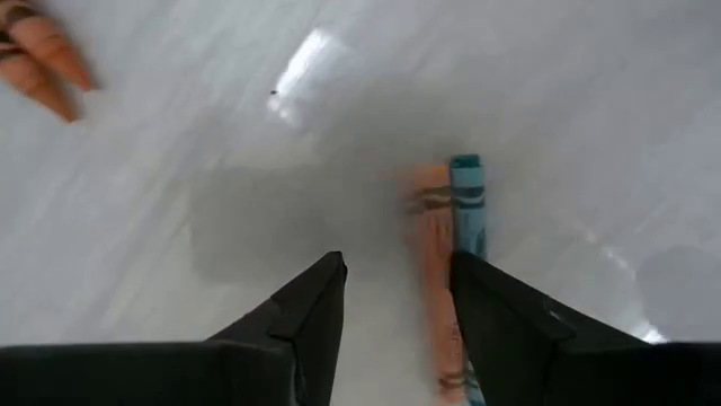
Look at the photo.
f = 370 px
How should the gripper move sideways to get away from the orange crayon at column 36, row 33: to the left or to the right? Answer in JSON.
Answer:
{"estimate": "right"}
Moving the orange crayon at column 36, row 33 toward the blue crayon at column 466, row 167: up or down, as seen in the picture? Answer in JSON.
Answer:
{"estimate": "down"}
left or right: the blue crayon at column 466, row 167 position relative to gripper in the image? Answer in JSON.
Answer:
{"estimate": "right"}
